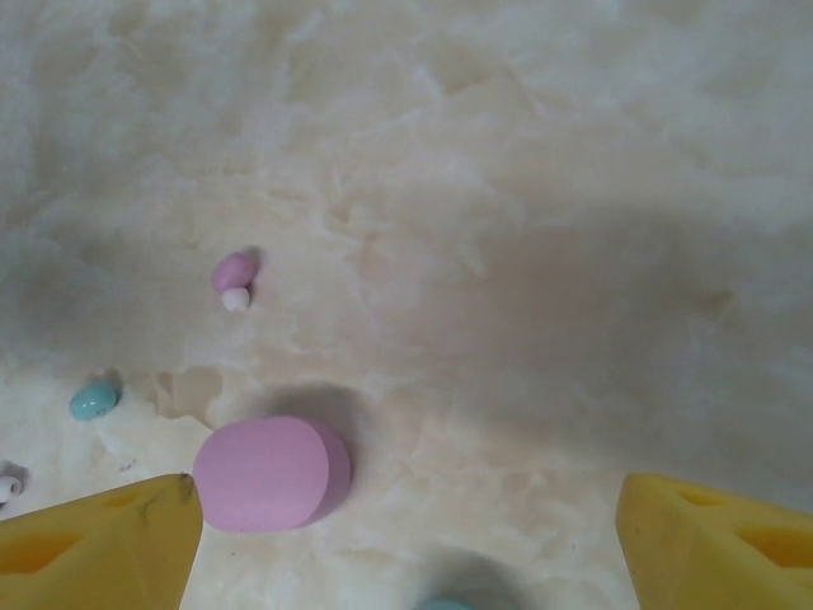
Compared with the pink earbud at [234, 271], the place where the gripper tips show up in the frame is lower.
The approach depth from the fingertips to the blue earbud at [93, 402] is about 13 cm.
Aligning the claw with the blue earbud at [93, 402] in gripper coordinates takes 15 cm left and 7 cm down.
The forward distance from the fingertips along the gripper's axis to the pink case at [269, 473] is 7 cm.
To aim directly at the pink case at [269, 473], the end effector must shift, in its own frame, down.
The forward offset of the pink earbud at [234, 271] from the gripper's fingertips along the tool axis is 15 cm.
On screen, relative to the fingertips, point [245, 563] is lower.
